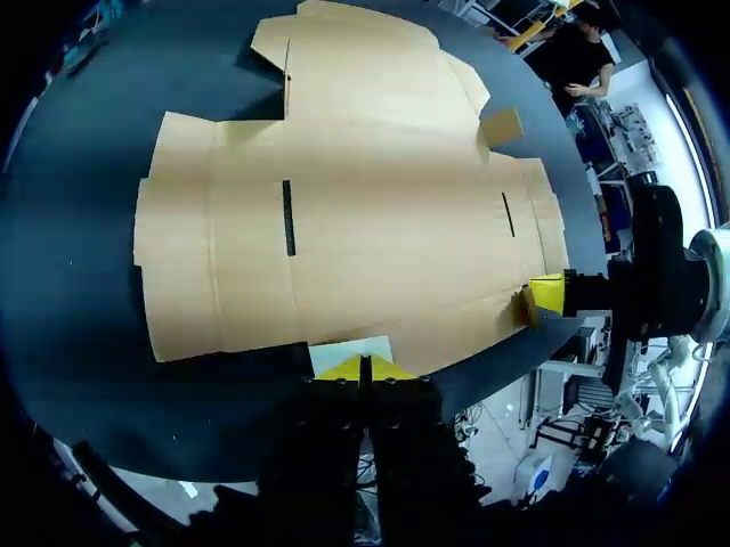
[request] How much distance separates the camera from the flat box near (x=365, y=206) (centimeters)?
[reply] 14.2 cm
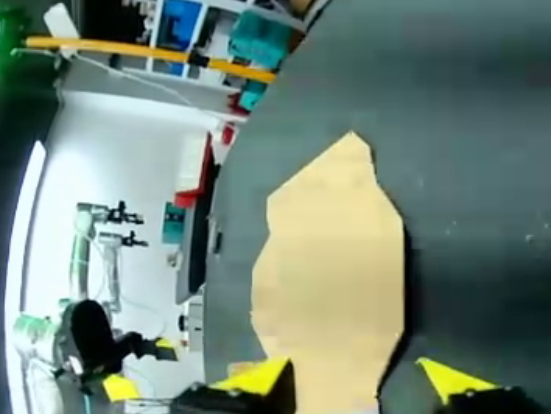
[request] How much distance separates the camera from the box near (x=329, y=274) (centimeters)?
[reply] 24.2 cm
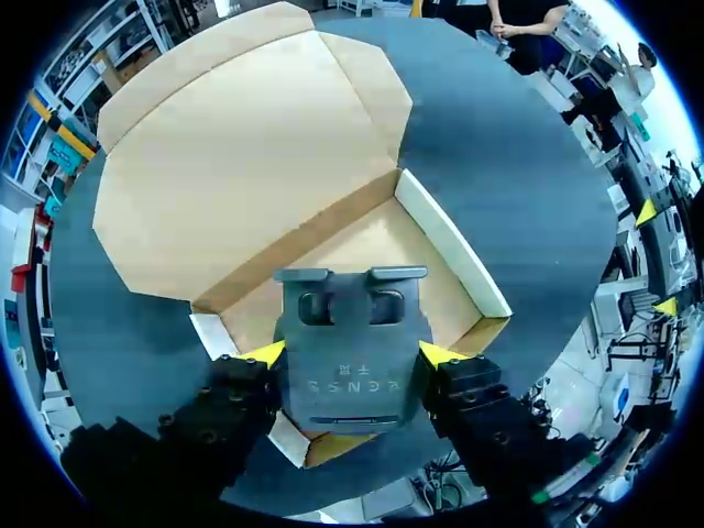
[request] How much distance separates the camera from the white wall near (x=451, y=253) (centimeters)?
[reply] 17.2 cm
